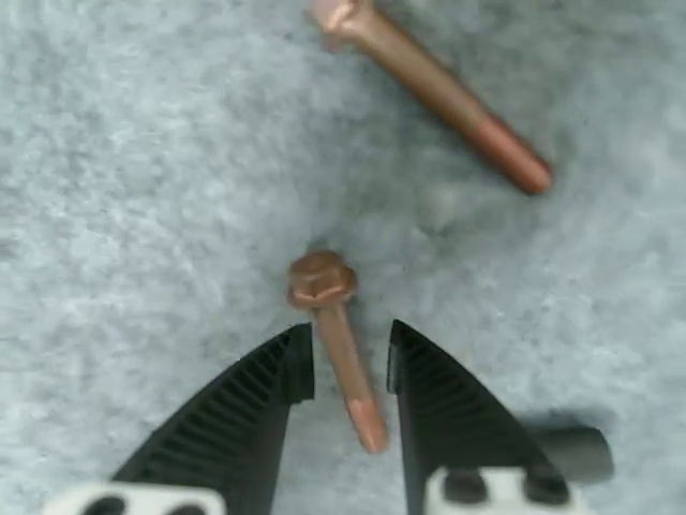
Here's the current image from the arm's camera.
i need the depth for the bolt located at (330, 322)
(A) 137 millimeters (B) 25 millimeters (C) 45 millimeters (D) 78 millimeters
A

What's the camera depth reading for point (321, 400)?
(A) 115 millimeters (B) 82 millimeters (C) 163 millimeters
C

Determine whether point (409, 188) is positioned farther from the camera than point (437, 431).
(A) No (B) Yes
B

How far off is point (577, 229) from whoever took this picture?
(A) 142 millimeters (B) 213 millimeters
A

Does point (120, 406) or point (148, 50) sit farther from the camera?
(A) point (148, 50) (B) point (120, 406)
B

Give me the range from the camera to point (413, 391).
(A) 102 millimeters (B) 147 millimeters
A

